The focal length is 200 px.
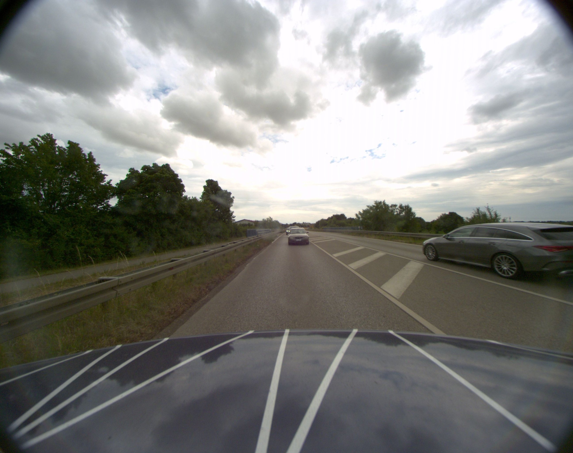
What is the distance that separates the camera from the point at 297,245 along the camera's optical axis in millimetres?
17213

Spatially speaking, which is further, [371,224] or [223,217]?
[371,224]

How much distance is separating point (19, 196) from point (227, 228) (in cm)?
1562

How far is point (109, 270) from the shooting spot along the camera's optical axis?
10207mm

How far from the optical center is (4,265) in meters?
9.35

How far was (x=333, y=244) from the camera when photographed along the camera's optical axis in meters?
17.0

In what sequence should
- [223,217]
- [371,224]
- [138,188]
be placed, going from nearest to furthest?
1. [138,188]
2. [223,217]
3. [371,224]

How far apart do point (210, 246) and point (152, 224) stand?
16.3 feet

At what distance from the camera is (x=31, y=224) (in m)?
11.0

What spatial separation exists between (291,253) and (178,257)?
7250 millimetres

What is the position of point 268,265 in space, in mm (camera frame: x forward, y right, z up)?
(8643, -818, -1586)

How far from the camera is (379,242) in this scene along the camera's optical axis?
679 inches

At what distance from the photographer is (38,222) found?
1055 centimetres

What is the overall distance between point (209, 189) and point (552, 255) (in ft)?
80.9

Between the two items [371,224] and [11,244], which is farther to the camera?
[371,224]

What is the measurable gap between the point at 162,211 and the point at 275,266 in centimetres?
1232

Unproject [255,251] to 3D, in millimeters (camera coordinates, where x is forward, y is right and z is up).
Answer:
(12375, -1987, -1381)

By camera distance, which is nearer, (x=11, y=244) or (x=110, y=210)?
(x=11, y=244)

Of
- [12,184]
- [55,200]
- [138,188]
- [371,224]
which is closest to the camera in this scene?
[12,184]

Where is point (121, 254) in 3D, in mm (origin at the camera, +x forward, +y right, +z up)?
(13933, -11504, -1773)

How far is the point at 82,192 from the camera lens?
1303 centimetres

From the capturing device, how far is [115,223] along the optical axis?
13.7 metres

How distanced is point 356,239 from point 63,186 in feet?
78.4
